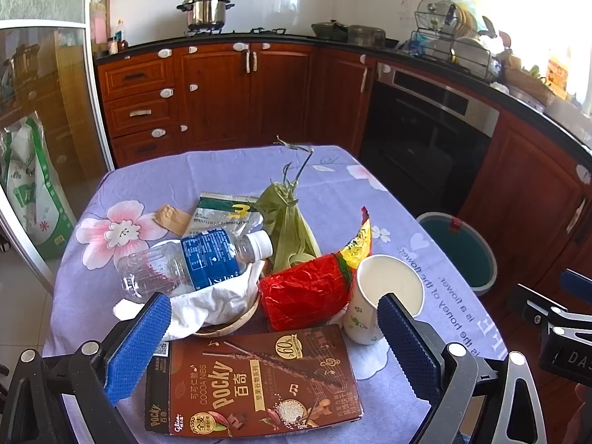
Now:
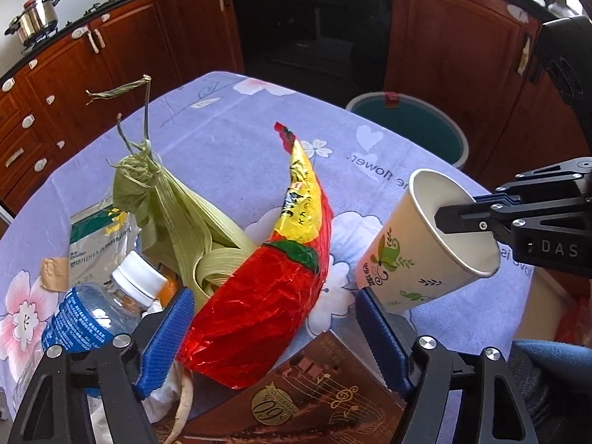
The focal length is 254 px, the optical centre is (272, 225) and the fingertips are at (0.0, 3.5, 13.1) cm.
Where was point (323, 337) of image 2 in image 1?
[334, 326]
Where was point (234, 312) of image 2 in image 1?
[302, 278]
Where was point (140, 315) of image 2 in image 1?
[246, 263]
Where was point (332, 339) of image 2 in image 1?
[338, 330]
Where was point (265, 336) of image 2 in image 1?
[308, 302]
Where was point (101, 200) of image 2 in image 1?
[230, 195]
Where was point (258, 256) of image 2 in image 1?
[327, 257]
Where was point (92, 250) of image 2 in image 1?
[214, 219]
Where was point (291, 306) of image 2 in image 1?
[328, 293]
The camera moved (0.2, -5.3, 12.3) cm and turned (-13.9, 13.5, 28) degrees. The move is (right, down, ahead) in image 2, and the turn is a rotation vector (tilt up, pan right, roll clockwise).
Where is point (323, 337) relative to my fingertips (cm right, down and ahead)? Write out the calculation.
Same point in image 1: (334, 326)
Lens distortion: small
With the camera's turn undone = (334, 326) rotated by (13.9, -13.5, -28) degrees = (296, 236)
Shift in y = 236 - 337 = -101 px
Pixels from centre = 236 - 225 = 11 px
Depth = (focal length * move down - pixels from centre * move ahead) / shift = (254 * (-5.3) - 11 * 12.3) / (-101) = (-1346.2 - 135.3) / (-101) = -1481.5 / (-101) = 14.7 cm
Right of the camera: about 3.2 cm
Down from the camera: about 7.1 cm
From the fingertips = (right, down, depth) - fingertips = (3.2, 7.1, 14.7) - (0.0, 3.5, 13.1) = (3.2, 3.6, 1.6) cm
Would closing now pinch that exact spot? no
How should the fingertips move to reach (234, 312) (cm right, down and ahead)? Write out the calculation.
Same point in image 1: (302, 278)
Lens distortion: small
With the camera's turn undone = (302, 278) rotated by (13.9, -13.5, -28) degrees = (250, 212)
Shift in y = 212 - 312 = -100 px
Pixels from centre = 212 - 225 = -13 px
Depth = (focal length * move down - pixels from centre * move ahead) / shift = (254 * (-5.3) - (-13) * 12.3) / (-100) = (-1346.2 - (-159.9)) / (-100) = -1186.3 / (-100) = 11.9 cm
Right of the camera: about -1.9 cm
Down from the camera: about 4.3 cm
From the fingertips = (right, down, depth) - fingertips = (-1.9, 4.3, 11.9) - (0.0, 3.5, 13.1) = (-1.9, 0.8, -1.2) cm
Would closing now pinch that exact spot? yes
